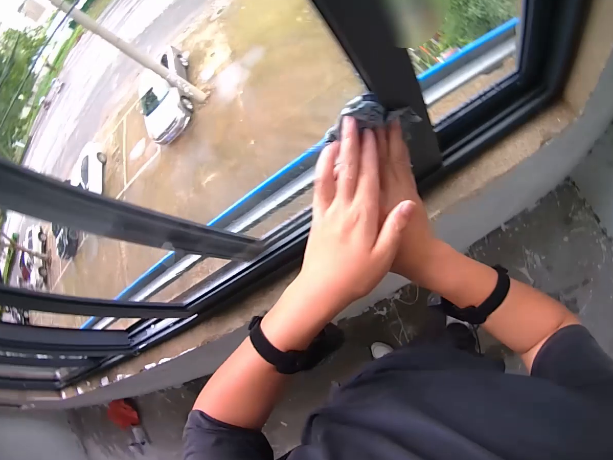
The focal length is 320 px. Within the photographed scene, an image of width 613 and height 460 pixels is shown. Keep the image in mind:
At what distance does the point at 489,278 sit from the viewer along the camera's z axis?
33.4cm

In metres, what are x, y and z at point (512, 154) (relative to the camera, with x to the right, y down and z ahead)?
(0.350, -0.120, 0.445)

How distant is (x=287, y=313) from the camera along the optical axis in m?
0.312

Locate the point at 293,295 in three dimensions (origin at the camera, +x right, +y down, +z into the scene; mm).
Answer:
(-14, 66, 314)

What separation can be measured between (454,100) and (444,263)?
0.361 metres

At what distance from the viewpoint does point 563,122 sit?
1.322ft

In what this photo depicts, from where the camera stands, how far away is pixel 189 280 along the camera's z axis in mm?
784

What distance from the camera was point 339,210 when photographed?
0.985ft

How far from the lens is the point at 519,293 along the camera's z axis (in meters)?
0.328

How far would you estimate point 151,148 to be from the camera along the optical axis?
8.793m

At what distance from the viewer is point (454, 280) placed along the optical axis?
0.331m

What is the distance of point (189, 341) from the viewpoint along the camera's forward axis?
29.07 inches

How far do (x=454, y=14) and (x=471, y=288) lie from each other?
5565 millimetres

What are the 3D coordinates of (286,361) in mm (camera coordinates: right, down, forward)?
(-23, 138, 311)

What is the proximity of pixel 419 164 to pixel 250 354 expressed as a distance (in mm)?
366
